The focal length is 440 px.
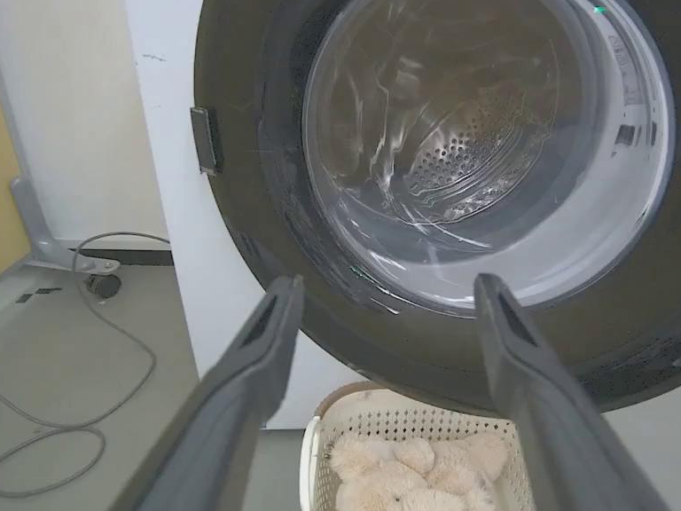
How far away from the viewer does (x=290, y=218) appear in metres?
0.470

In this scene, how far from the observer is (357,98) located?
0.462m

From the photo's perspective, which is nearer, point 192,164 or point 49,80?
point 192,164

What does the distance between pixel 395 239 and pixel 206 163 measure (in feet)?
0.746

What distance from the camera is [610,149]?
444mm

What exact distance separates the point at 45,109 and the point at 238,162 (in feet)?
2.700

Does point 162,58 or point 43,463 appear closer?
point 162,58

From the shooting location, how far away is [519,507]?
0.532 meters

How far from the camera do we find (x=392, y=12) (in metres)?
0.411

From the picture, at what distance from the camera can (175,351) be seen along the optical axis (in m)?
0.899

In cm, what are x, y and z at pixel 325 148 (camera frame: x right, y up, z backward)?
(-1.5, 11.4, -47.7)

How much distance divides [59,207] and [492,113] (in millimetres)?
1067

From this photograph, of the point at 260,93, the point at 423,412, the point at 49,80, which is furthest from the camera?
the point at 49,80

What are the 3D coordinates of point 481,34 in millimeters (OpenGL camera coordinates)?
(141, 223, -425)

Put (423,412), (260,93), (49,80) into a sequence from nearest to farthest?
(260,93)
(423,412)
(49,80)

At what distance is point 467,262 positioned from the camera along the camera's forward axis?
1.708 feet

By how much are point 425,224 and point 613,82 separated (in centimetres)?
25.4

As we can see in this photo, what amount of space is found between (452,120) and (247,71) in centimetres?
22.3

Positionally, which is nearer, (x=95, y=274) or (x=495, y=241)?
(x=495, y=241)

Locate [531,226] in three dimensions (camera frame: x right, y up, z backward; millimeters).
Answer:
(232, 35, -508)

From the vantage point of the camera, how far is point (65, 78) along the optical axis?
0.980m

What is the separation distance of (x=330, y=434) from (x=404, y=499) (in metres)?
0.133

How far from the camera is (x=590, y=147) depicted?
1.501 feet
